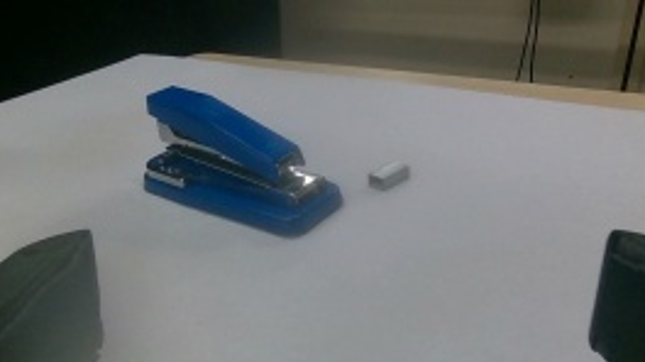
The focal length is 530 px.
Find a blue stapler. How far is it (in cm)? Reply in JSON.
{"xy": [225, 172], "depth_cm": 31.1}
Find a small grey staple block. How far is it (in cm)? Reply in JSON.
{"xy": [392, 174], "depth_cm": 31.7}
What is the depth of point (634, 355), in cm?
7.8
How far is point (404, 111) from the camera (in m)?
0.424
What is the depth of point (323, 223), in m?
0.290
